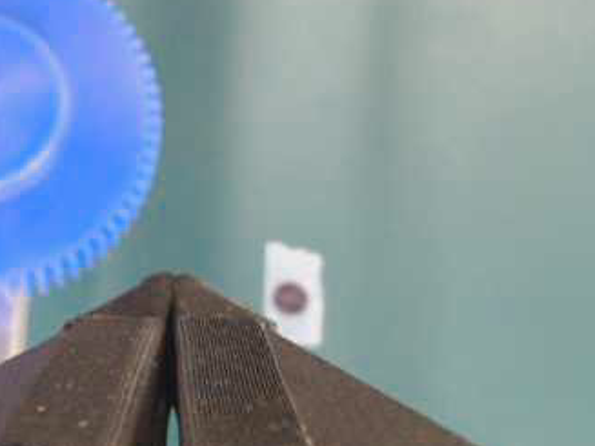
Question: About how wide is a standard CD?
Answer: A standard CD is about 12 centimetres across.

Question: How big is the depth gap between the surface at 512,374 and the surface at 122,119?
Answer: 6.8 centimetres

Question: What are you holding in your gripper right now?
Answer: Nothing visible

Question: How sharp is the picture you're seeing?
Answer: Blurry and low resolution

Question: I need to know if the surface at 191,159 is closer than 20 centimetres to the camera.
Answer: No

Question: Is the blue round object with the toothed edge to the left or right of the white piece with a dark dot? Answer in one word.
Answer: Left

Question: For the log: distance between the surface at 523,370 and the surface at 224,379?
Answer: 27.2 centimetres

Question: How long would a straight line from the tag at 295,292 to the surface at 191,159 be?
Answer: 5.3 centimetres

